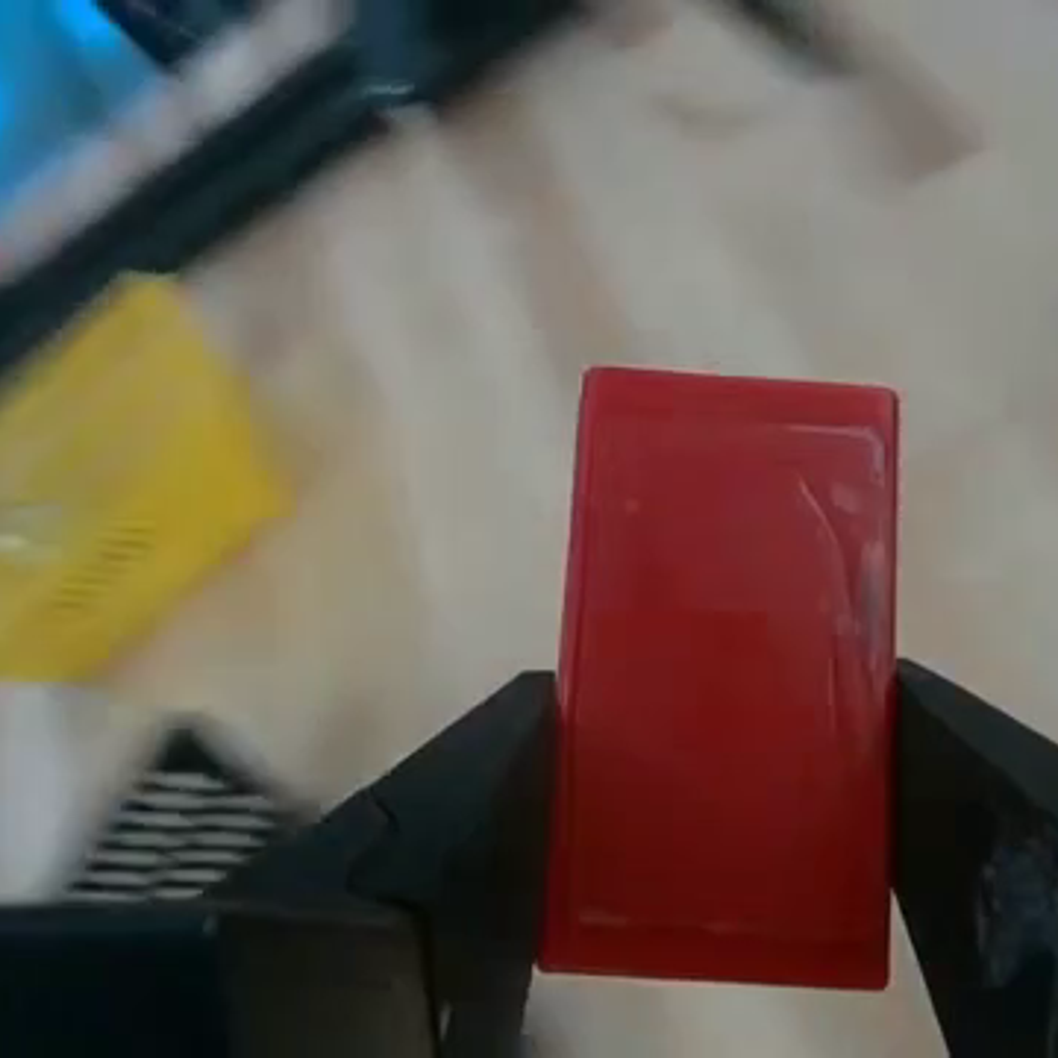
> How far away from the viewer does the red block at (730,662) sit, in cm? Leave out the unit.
9.7
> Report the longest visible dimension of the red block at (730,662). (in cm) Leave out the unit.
6.1
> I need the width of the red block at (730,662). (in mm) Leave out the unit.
34
